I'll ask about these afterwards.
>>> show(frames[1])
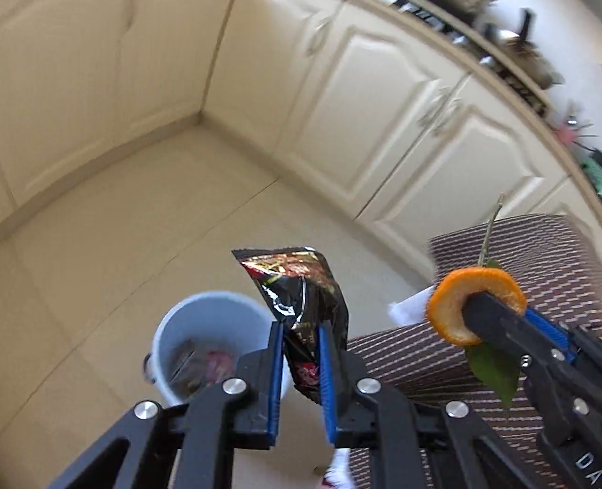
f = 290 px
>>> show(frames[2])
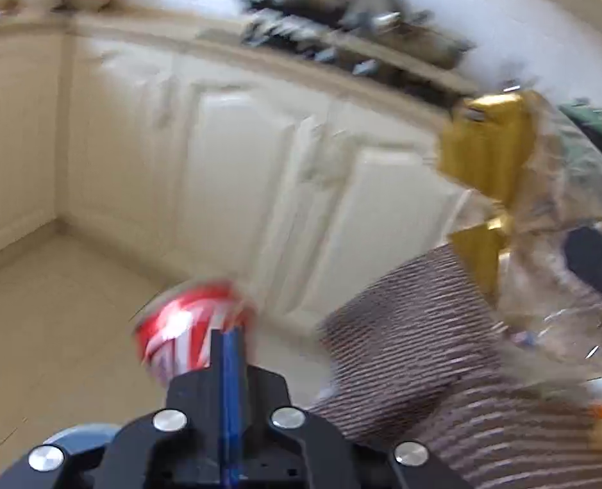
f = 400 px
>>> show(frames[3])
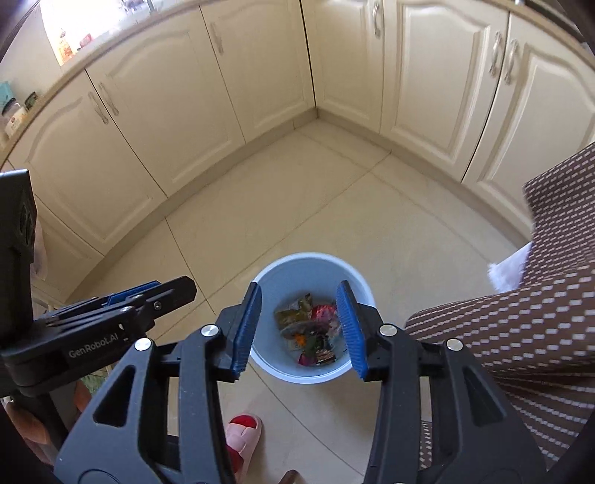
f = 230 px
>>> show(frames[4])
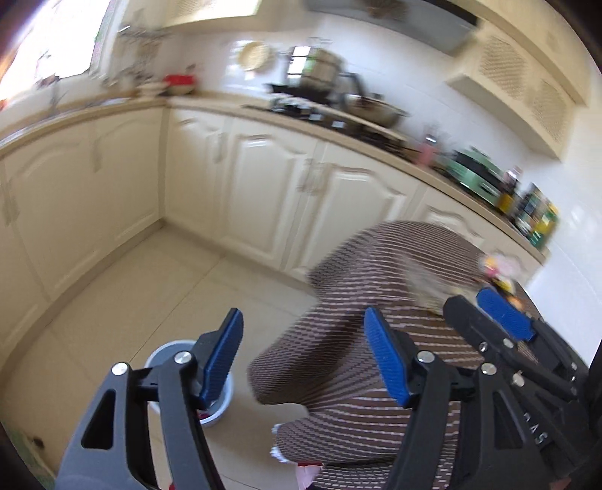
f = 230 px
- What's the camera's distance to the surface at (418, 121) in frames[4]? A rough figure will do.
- 41 inches from the camera.
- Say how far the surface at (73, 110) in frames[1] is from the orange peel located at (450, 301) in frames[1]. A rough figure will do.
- approx 37 inches
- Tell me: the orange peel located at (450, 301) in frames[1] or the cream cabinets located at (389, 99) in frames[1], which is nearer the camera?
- The orange peel is nearer the lens.
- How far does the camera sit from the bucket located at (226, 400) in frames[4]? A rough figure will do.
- 19 inches from the camera.
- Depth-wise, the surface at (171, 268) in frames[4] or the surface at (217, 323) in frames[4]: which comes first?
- The surface at (217, 323) in frames[4] is closest.
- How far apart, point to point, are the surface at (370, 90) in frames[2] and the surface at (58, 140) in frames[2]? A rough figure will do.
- They're about 38 inches apart.
